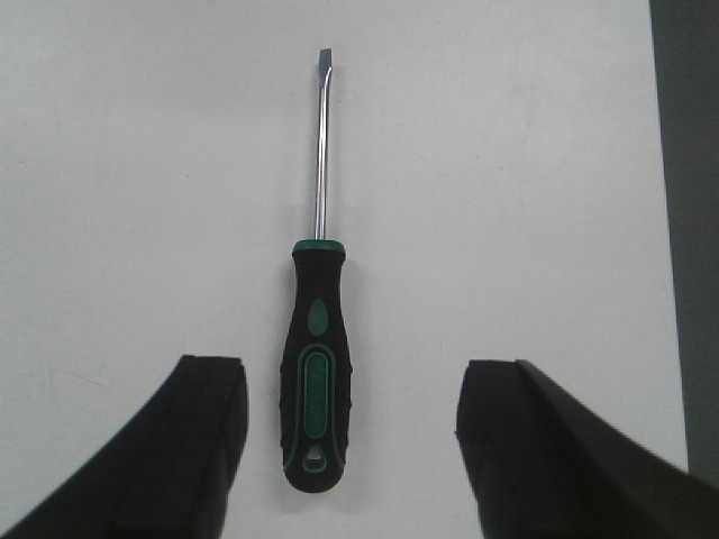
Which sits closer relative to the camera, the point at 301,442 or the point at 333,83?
the point at 301,442

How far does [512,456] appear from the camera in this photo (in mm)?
84

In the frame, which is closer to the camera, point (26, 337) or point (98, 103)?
point (26, 337)

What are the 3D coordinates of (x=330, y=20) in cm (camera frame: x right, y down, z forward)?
(-1.5, -12.3, 29.9)

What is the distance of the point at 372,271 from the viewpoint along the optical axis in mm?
276

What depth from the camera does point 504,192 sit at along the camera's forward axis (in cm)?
28.6

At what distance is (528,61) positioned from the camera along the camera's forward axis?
0.299 metres

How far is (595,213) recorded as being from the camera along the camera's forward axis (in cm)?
28.7

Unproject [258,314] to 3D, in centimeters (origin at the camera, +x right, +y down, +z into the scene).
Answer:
(-4.9, 3.1, 27.1)

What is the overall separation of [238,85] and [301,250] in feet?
0.308

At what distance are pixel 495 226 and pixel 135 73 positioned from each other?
200mm

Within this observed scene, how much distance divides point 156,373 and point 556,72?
0.254m

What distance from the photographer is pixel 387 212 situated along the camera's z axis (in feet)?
0.924

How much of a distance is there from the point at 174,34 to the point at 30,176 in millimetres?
102

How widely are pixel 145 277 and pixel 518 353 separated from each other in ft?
0.606

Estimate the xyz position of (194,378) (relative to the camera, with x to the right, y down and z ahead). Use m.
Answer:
(-0.029, 0.023, 0.100)

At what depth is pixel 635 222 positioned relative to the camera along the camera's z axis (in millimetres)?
289

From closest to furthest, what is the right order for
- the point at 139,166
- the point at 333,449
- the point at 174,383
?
the point at 174,383 < the point at 333,449 < the point at 139,166

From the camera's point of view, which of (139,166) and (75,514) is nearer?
(75,514)

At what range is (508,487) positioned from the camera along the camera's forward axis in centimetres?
7.9

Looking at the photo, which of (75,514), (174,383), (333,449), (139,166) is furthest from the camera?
(139,166)

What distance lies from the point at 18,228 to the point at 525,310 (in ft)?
0.821

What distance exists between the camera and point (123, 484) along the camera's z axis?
0.075m
